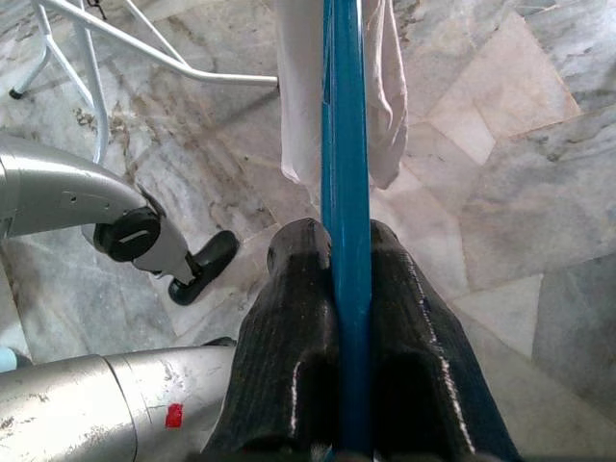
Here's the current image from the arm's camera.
Of point (86, 381) and point (530, 321), the one in front from the camera's view is point (86, 381).
From where the picture was taken, point (325, 290) is about 6.5 centimeters away.
In this image, the depth of point (553, 195) is roughly 84.3 centimeters.
Of point (176, 250) and point (478, 297), the lower depth value goes to point (176, 250).
By my estimate, point (206, 394) is 33.2 centimeters from the camera.
